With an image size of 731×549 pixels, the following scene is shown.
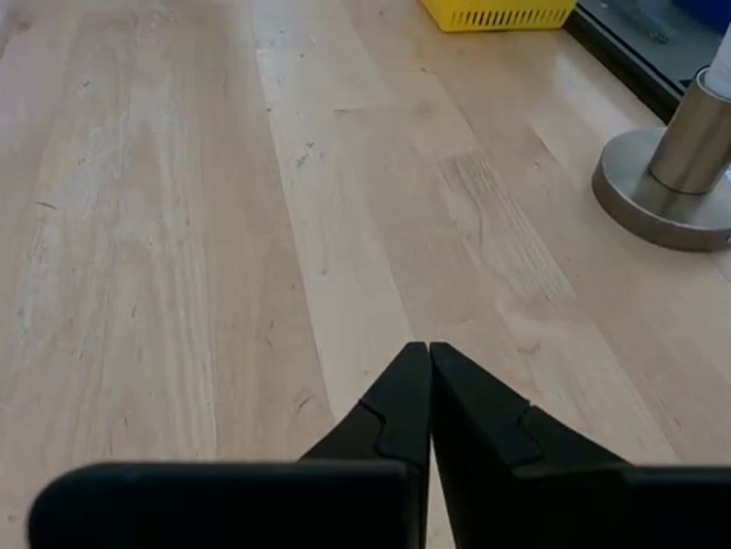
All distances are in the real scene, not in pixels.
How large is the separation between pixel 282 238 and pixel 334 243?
0.029 meters

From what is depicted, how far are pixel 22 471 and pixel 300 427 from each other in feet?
0.343

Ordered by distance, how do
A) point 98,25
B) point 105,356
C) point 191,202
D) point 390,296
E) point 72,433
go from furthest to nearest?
1. point 98,25
2. point 191,202
3. point 390,296
4. point 105,356
5. point 72,433

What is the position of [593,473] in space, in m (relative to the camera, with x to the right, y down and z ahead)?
(0.018, 0.016, 0.039)

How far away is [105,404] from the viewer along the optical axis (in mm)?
206

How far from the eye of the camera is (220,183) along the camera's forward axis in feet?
0.988

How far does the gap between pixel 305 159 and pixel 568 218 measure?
170 mm

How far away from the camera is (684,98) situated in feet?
0.875

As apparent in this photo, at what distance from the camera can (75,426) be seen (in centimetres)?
20.0

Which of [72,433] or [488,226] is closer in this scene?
[72,433]

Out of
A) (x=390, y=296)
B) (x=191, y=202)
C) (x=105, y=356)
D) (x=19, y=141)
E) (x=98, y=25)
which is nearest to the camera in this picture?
(x=105, y=356)

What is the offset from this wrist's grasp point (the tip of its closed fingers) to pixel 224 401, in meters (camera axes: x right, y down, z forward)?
(-0.073, 0.035, 0.101)

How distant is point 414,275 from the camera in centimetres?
26.3

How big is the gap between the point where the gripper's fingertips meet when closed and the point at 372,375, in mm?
117

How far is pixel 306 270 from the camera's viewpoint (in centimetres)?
26.0

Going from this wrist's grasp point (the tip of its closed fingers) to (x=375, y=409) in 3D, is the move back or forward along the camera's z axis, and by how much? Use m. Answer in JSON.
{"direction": "back", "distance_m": 0.037}

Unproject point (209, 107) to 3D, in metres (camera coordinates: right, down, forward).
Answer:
(-0.111, -0.118, 0.353)

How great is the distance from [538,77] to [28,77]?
0.397 m

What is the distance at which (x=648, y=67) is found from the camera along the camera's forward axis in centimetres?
40.1

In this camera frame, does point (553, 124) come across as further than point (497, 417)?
Yes

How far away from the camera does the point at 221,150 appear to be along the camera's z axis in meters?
0.322

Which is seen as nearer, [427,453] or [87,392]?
[427,453]

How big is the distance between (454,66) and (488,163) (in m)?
0.133

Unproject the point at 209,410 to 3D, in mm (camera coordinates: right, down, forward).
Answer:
(-65, 57, 207)

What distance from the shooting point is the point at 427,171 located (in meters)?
0.320

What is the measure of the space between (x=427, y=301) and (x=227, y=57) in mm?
280

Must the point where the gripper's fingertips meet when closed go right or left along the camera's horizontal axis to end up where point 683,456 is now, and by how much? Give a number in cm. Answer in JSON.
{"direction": "right", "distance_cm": 12.2}
